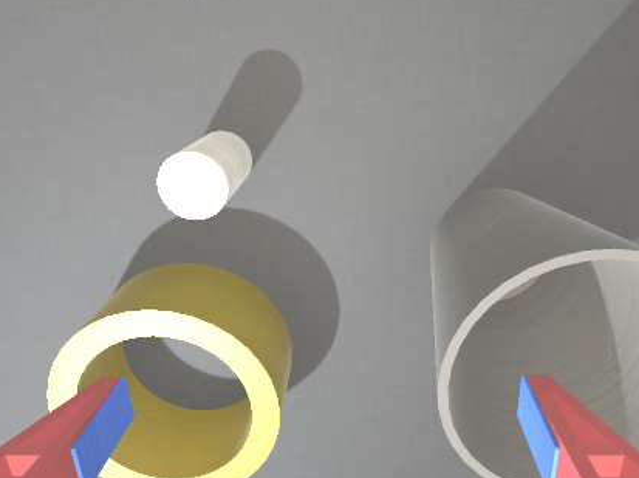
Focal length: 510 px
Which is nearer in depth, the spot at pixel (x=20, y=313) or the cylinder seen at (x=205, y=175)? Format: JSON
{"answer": "cylinder seen at (x=205, y=175)"}
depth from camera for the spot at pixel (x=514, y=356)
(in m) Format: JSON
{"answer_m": 0.213}
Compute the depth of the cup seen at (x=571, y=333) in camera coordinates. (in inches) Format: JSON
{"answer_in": 8.2}
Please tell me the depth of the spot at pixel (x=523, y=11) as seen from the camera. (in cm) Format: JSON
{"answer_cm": 20.6}
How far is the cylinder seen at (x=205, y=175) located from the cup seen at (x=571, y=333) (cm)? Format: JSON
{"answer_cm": 16.0}
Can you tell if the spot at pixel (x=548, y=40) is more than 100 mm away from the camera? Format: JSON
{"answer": true}
